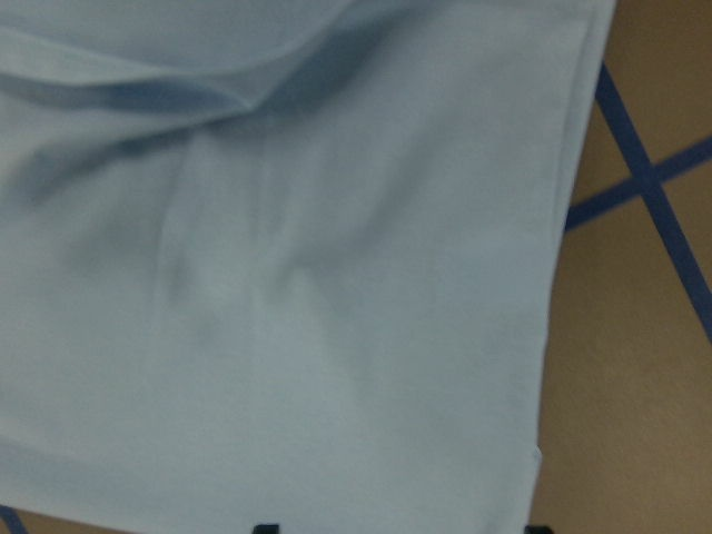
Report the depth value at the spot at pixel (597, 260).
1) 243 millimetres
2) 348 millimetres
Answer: 1) 243 millimetres
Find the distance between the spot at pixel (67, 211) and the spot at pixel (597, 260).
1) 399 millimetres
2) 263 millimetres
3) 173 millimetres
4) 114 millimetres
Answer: 2) 263 millimetres
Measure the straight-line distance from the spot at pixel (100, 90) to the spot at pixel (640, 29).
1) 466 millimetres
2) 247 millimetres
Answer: 2) 247 millimetres
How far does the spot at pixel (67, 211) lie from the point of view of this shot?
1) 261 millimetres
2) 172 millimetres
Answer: 1) 261 millimetres
